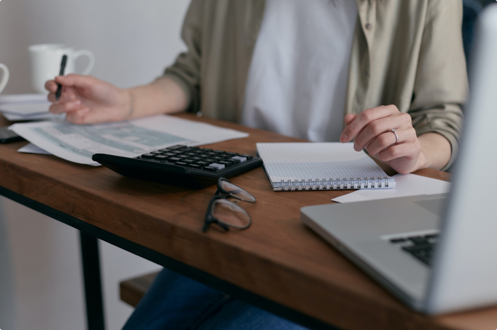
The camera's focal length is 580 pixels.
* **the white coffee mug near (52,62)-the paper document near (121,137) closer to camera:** paper document
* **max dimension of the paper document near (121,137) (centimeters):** 34.2
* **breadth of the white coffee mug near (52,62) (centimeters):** 11.0
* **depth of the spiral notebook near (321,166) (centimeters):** 71.2
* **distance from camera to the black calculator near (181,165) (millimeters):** 652
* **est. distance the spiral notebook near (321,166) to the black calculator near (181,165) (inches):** 6.9
